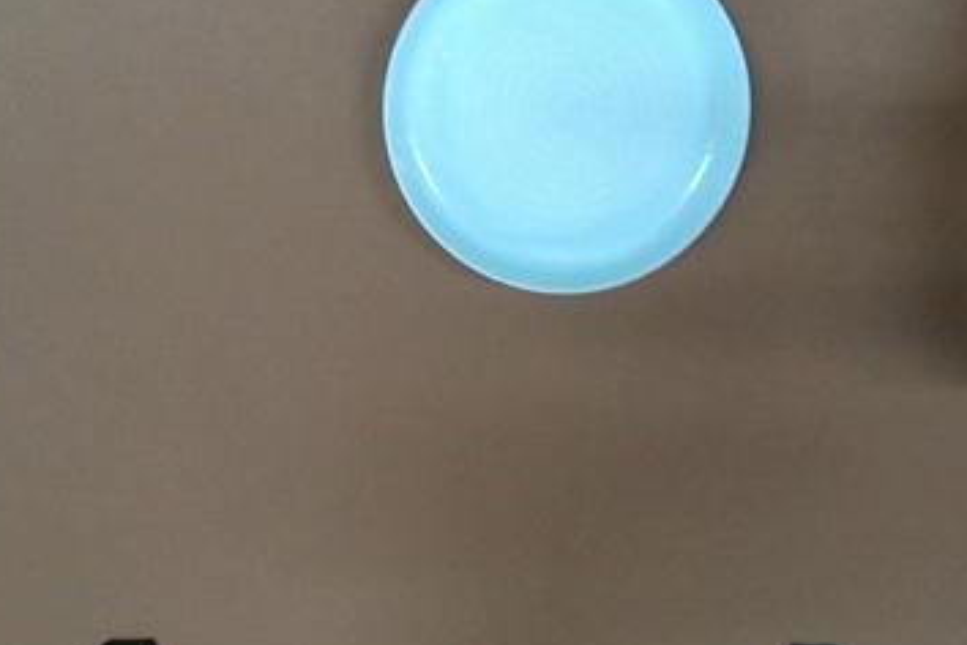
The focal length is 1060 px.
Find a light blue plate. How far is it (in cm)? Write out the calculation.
Location: (569, 72)
Opposite edges: (383, 107), (749, 107)
Size in pixels = 749 − 383 = 366 px
True size ≈ 18.7 cm
Depth = focal length × true size / size in pixels = 1060 × 18.7 / 366 = 54.2 cm
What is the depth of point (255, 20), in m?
0.533
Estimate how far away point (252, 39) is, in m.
0.536
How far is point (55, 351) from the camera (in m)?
0.574
